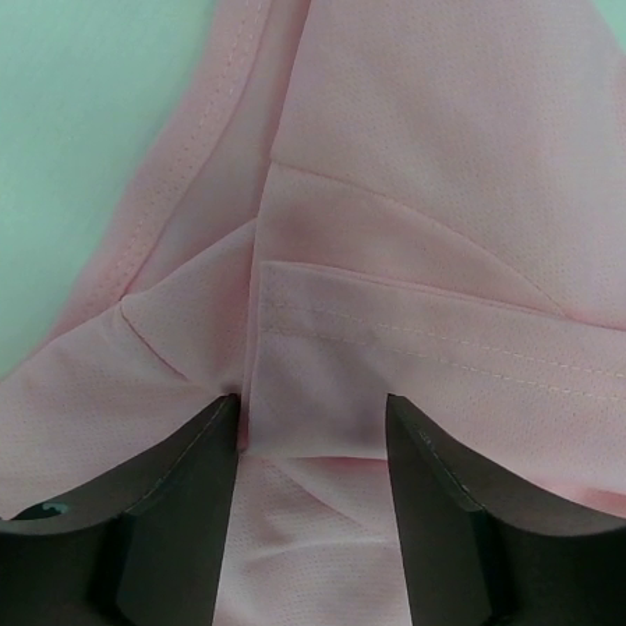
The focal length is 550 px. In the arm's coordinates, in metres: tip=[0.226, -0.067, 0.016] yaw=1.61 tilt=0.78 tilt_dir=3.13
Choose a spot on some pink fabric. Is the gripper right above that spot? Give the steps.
Pink fabric: pixel (445, 205)
Going straight down, the gripper lands at: (310, 401)
Offset right in the picture: about 0.039 m
Offset up in the picture: about 0.056 m
Picture right, in the arm's axes = (cos(yaw), sin(yaw)) = (cos(1.61), sin(1.61)) = (-0.039, 0.999)
Picture up, in the arm's axes = (-sin(yaw), cos(yaw)) = (-0.999, -0.039)
Move = offset right * picture right + offset up * picture up = 0.039 * (-0.039, 0.999) + 0.056 * (-0.999, -0.039) = (-0.057, 0.037) m
New position = tip + move = (0.226, -0.067) + (-0.057, 0.037) = (0.169, -0.030) m
Distance to move = sqrt((-0.057)^2 + 0.037^2) = 0.068 m
Lined up (within 0.02 m)? 0.068 >= 0.02, so no
